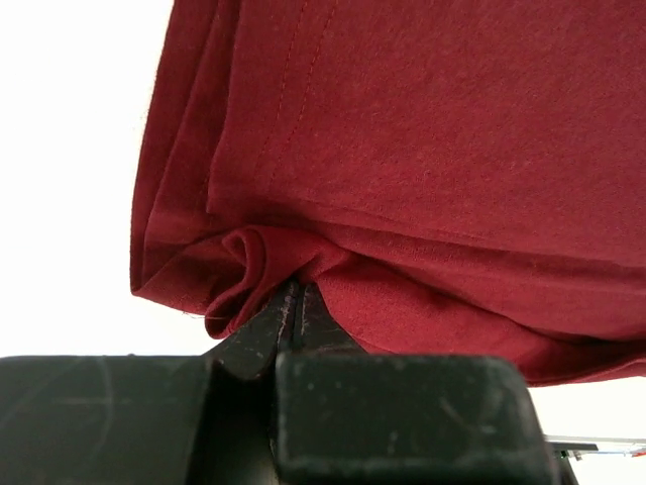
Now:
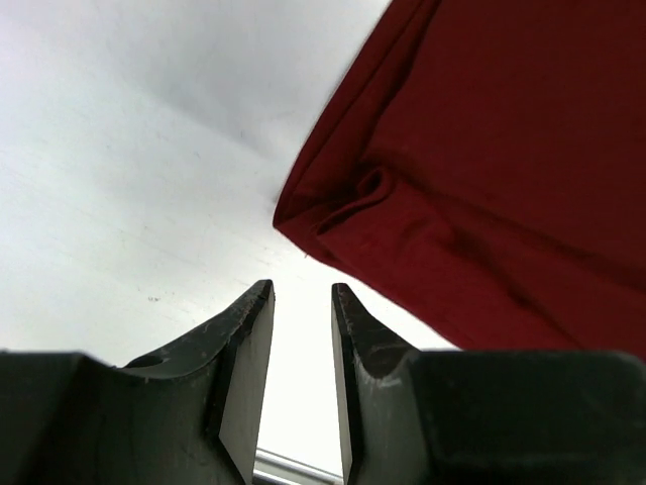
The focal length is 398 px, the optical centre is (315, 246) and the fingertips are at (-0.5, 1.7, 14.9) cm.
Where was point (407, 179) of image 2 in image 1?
[276, 224]
